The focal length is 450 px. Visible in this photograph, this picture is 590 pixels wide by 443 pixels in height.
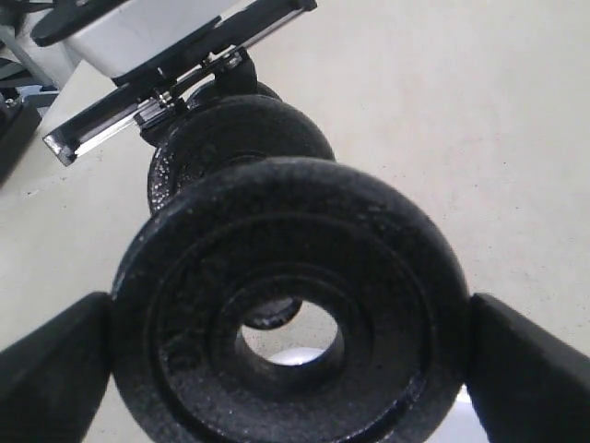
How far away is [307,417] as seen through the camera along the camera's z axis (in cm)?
9.8

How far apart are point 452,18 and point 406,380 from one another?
58.8 centimetres

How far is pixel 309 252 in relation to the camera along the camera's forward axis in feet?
0.300

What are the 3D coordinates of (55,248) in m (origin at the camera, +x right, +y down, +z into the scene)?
(-0.195, 0.038, 0.374)

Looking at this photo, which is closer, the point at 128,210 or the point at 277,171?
the point at 277,171

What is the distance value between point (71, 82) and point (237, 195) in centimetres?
56.9

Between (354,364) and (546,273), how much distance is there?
26.9cm

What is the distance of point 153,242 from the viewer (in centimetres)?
8.9

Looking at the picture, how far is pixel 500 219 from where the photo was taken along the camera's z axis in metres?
0.350

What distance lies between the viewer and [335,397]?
0.322ft

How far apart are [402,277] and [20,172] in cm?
46.4

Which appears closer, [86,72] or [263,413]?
[263,413]

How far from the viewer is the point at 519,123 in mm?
429

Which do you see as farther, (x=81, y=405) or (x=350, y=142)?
(x=350, y=142)

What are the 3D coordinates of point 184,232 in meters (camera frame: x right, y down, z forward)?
(-0.021, 0.006, 0.089)

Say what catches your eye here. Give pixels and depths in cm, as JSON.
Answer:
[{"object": "small black round weight plate", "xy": [310, 245], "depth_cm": 9.1}]

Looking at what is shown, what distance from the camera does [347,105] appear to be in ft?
1.562

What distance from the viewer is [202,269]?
9.1cm
